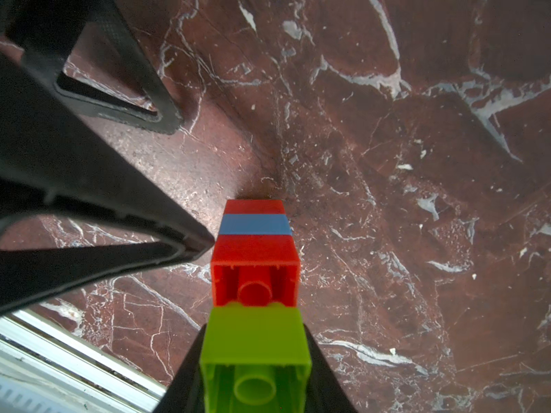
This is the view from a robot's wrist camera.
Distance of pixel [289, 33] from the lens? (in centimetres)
14.3 centimetres
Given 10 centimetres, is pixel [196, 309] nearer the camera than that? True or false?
false
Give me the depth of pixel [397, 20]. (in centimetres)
14.7 centimetres
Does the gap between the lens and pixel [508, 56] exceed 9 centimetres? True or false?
true
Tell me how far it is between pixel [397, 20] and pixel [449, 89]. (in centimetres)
5.6 centimetres
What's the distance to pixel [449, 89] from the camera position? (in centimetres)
16.5 centimetres
